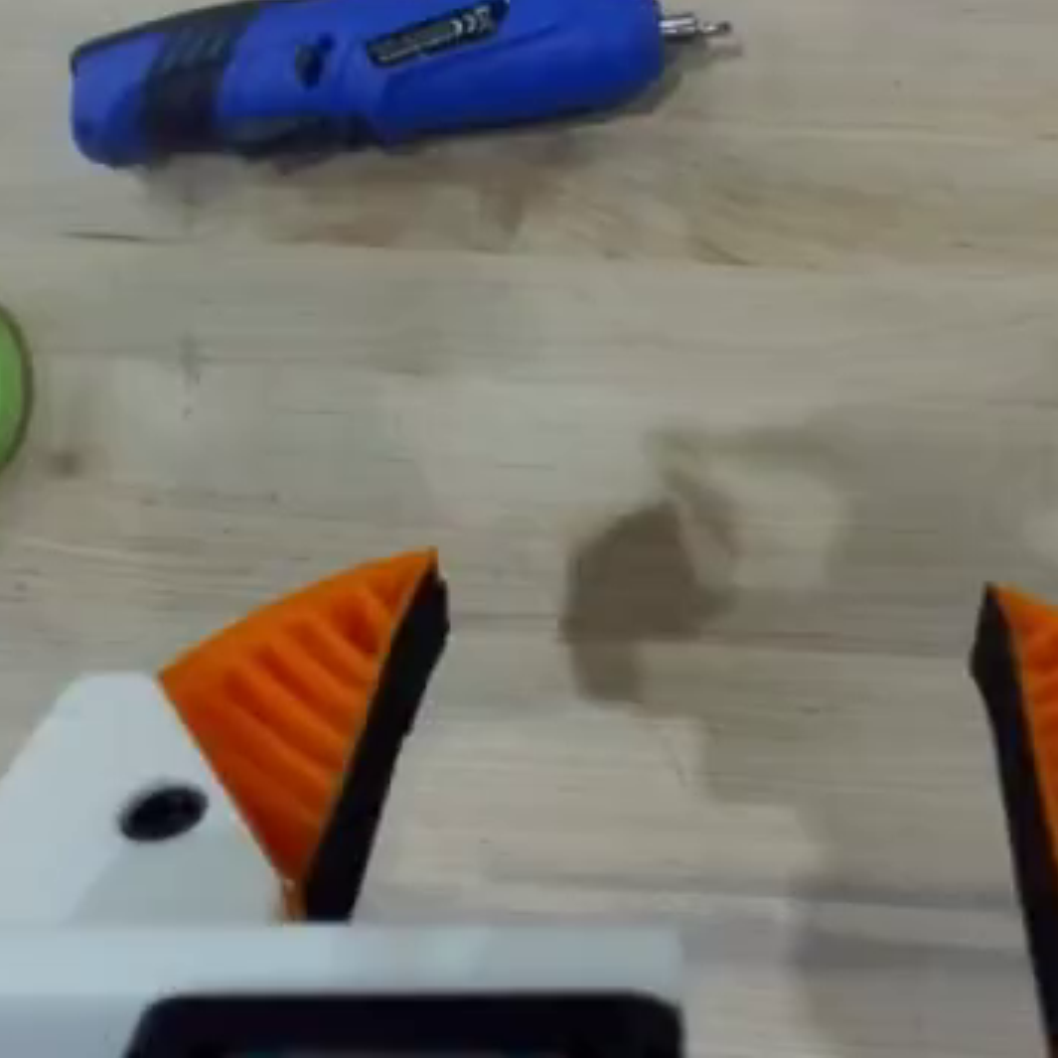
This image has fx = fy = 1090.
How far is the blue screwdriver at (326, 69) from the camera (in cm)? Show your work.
Physical span ≈ 22.2 cm
Endpoints: (72, 90), (711, 38)
Span in pixels = sqrt((711 - 72)^2 + (90 - 38)^2) = 641 px
Depth = focal length * physical span / span in pixels = 1090 * 22.2 / 641 = 37.8 cm
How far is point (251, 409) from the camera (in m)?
0.40
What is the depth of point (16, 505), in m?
0.41
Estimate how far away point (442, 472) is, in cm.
39.9
